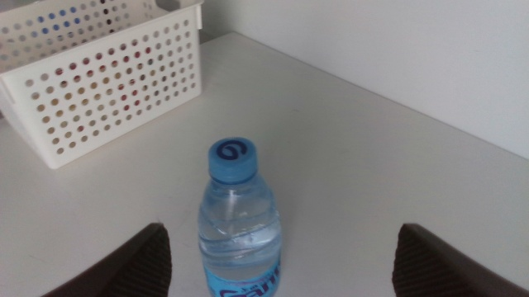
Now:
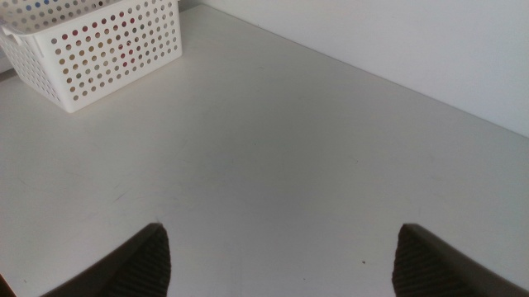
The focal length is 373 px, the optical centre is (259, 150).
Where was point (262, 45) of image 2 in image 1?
[299, 83]
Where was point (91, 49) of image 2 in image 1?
[81, 90]
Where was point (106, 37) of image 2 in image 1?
[102, 75]
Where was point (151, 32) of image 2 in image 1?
[162, 68]
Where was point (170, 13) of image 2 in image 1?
[188, 45]
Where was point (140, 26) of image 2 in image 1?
[147, 61]
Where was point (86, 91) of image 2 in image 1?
[74, 143]
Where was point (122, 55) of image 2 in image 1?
[123, 97]
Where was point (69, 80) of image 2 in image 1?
[50, 130]
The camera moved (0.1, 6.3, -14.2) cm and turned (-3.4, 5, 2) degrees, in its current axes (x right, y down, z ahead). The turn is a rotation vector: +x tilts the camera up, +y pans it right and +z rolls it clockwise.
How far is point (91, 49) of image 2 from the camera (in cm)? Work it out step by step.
In image 1: (81, 90)
Lens distortion: small
Corrected for the turn = (81, 90) rotated by (3.4, -5, -2) degrees = (34, 71)
Parallax in x = 34 - 91 = -57 px
Pixels from centre = 34 - 259 = -225 px
Depth = (focal length · move right - pixels from centre · move ahead) / parallax = (373 · 0.1 - (-225) · (-14.2)) / (-57) = (37.3 - 3195) / (-57) = -3157.7 / (-57) = 55.4 cm
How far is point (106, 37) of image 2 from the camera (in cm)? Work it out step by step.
In image 1: (102, 75)
Lens distortion: small
Corrected for the turn = (102, 75) rotated by (3.4, -5, -2) degrees = (56, 54)
Parallax in x = 56 - 106 = -50 px
Pixels from centre = 56 - 259 = -203 px
Depth = (focal length · move right - pixels from centre · move ahead) / parallax = (373 · 0.1 - (-203) · (-14.2)) / (-50) = (37.3 - 2882.6) / (-50) = -2845.3 / (-50) = 56.9 cm
